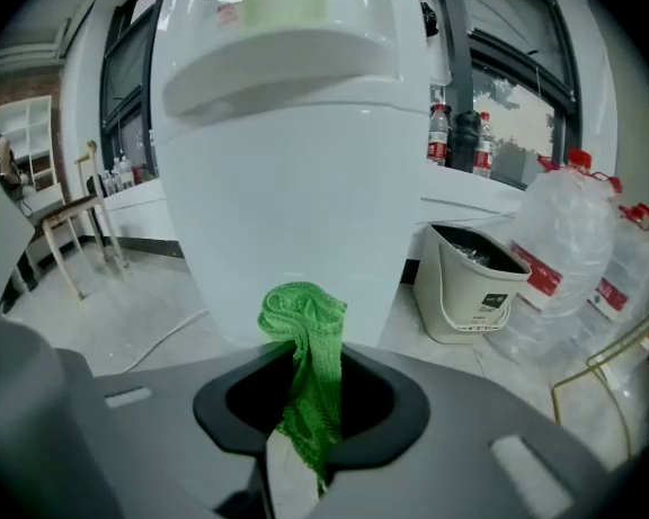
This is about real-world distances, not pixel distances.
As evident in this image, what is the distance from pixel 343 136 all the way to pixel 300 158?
0.127ft

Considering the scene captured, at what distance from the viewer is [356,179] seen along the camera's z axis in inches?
5.25

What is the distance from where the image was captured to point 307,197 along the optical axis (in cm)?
14.6

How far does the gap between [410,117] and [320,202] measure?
0.103 meters

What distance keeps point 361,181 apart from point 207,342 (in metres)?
0.454

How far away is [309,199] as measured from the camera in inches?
5.78

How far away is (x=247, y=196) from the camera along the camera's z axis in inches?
5.94

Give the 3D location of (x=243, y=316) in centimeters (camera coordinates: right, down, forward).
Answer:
(-13.3, 9.6, 25.5)

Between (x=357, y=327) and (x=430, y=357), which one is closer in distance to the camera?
(x=357, y=327)

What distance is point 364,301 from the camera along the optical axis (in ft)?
0.661

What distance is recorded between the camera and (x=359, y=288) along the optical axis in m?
0.193

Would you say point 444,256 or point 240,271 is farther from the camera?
point 444,256

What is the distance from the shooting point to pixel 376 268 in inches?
6.92

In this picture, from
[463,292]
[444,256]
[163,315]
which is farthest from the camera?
[163,315]

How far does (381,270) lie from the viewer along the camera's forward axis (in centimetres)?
17.7

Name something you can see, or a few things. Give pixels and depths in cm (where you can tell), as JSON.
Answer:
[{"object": "green cloth", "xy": [307, 312], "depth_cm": 10.3}, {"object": "water dispenser", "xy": [287, 166]}]

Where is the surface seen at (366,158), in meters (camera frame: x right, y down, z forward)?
(0.035, -0.081, 0.124)

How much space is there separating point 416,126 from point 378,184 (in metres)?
0.057
